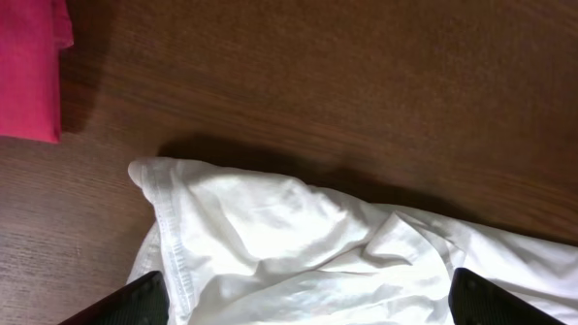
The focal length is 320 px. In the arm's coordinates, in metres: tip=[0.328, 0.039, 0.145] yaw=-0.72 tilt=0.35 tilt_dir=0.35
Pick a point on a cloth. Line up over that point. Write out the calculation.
Cloth: pixel (303, 266)
Where the gripper would land: (279, 197)
Offset right in the image ≈ 0.017 m
Offset up in the image ≈ -0.053 m
Image right, in the arm's axes = (cos(yaw), sin(yaw)) = (cos(-0.72), sin(-0.72)) = (0.752, -0.659)
Image up, in the arm's axes = (-sin(yaw), cos(yaw)) = (0.659, 0.752)
Move = offset right · image right + offset up · image up = 0.017 · (0.752, -0.659) + (-0.053) · (0.659, 0.752) = (-0.022, -0.051) m
Goal = tip + move = (0.328, 0.039) + (-0.022, -0.051) = (0.306, -0.012) m
Distance to move = √((-0.022)² + (-0.051)²) = 0.056 m
Lined up before the move (within 0.02 m)? 0.056 ≥ 0.02, so no
